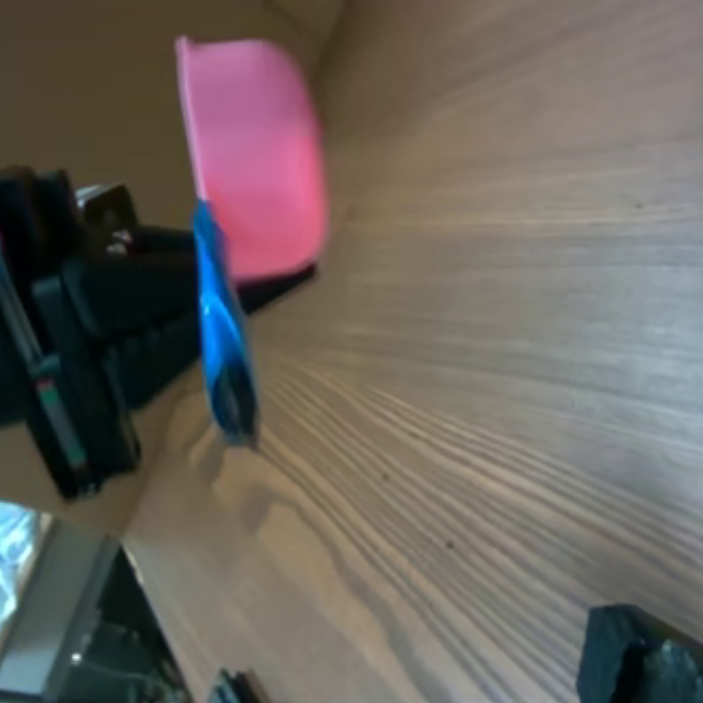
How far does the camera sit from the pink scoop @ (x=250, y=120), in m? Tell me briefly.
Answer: Seen from the camera, the pink scoop @ (x=250, y=120) lies at a depth of 0.192 meters.
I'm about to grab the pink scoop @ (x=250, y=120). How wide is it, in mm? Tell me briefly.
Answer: The real-world width of the pink scoop @ (x=250, y=120) is close to 37 millimeters.
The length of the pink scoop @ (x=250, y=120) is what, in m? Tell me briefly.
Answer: The true length of the pink scoop @ (x=250, y=120), not its pixel size, is 0.068 meters.
